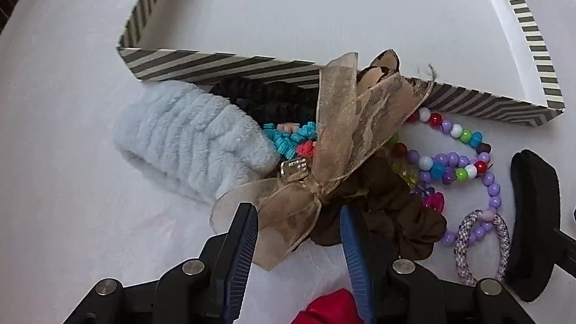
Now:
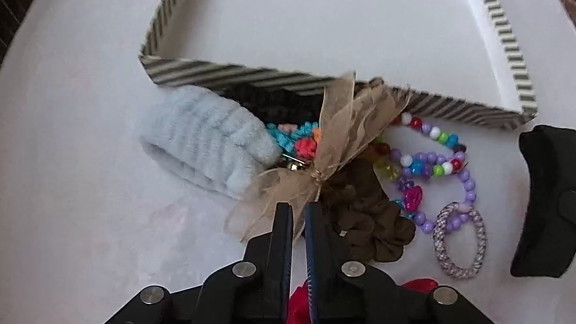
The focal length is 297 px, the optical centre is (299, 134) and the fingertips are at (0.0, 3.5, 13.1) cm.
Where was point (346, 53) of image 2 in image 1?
[357, 38]
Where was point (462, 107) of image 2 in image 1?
[487, 101]
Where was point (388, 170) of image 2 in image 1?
[405, 175]
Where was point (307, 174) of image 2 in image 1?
[306, 188]
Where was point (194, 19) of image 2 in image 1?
[183, 7]
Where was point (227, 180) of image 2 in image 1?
[216, 192]
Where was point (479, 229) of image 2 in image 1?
[503, 239]
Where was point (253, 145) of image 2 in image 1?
[245, 150]
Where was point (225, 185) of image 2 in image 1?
[213, 196]
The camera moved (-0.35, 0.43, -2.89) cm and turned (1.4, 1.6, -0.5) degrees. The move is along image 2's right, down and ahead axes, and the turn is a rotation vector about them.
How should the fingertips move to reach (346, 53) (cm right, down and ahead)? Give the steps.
In image 1: (357, 38)
Lens distortion: small
Without the rotation = (357, 38) rotated by (-1.4, -1.6, 0.5) degrees = (349, 47)
Parallax in y = 47 − 53 = -6 px, too small to triangulate
Depth by eye ≈ 23.7 cm
Right of the camera ≈ 3.9 cm
Down from the camera ≈ -6.8 cm
Offset = (right, down, depth) − fingertips = (3.9, -6.8, 23.7) − (0.0, 3.5, 13.1) = (3.9, -10.3, 10.6) cm
Is that point where the fingertips would close? no
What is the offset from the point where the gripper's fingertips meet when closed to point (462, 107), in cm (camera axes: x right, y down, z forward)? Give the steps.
In image 1: (487, 101)
Lens distortion: too large to triangulate
Depth by eye ≈ 20.2 cm
Right of the camera ≈ 12.5 cm
Down from the camera ≈ -2.1 cm
Offset = (right, down, depth) − fingertips = (12.5, -2.1, 20.2) − (0.0, 3.5, 13.1) = (12.5, -5.6, 7.1) cm
Is that point where the fingertips would close? no
